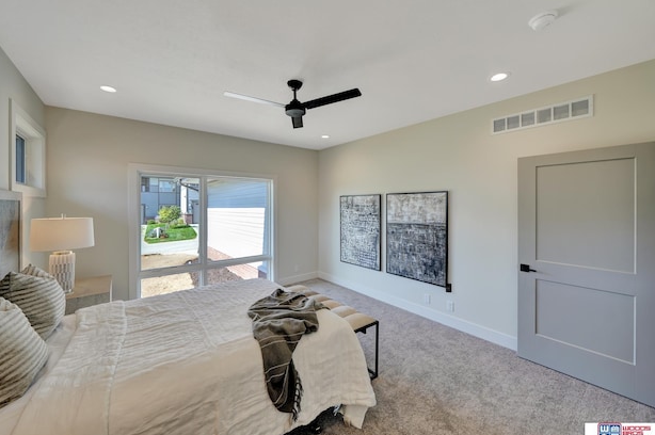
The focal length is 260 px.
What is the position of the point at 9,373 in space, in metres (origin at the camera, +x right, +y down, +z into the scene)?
(-1.35, 0.66, 1.08)

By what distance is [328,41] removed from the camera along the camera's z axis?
1.86 m

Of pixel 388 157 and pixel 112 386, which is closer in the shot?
pixel 112 386

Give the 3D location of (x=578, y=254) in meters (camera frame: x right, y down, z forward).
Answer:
(2.24, 0.33, 2.39)

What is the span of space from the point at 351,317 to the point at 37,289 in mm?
2269

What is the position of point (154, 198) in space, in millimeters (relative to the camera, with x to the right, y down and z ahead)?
(-2505, -269, 3733)

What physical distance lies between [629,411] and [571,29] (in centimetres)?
277

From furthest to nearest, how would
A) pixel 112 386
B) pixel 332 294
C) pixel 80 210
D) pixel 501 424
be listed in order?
pixel 332 294, pixel 80 210, pixel 501 424, pixel 112 386

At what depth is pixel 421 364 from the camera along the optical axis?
259 cm

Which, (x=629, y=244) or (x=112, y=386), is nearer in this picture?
(x=112, y=386)

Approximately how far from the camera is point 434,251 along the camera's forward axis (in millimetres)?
3516

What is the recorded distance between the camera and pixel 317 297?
2.71 metres

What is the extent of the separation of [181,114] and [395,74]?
2.63m

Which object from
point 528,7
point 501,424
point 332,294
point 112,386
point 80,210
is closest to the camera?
point 112,386

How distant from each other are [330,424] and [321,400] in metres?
0.30

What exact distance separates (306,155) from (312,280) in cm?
253

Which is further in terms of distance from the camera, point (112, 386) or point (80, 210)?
point (80, 210)

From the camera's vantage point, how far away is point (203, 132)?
13.2 ft

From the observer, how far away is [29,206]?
256 cm

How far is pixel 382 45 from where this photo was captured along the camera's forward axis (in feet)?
6.30

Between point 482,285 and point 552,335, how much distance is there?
29.1 inches

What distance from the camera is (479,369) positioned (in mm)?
2516

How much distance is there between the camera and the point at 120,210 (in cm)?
341
